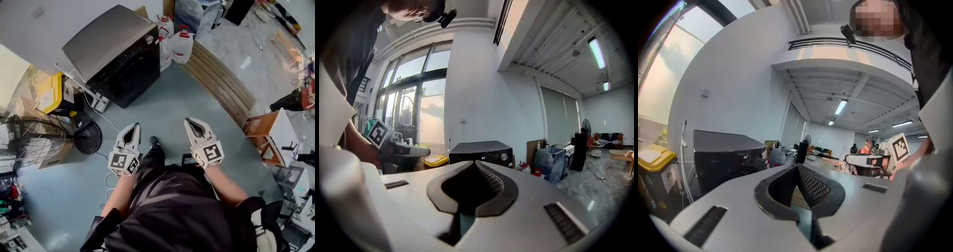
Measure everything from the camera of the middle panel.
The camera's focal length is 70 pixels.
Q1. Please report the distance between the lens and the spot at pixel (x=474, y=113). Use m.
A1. 1.425 metres

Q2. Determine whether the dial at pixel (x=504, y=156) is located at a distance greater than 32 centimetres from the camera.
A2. yes

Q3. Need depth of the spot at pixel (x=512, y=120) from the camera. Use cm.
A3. 147.4 centimetres

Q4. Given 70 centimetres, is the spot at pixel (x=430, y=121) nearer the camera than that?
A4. no

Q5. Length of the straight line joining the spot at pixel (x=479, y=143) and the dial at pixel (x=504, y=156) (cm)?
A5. 44.0 centimetres

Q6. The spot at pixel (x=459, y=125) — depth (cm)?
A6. 139.3 centimetres

